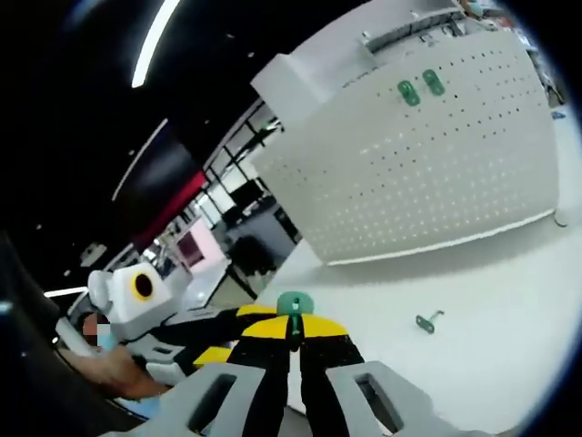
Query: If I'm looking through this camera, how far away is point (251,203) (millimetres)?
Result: 3168 millimetres
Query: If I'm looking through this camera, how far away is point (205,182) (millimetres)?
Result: 636 millimetres
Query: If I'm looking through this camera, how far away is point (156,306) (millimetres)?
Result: 139 millimetres
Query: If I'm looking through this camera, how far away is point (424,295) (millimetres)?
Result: 280 millimetres
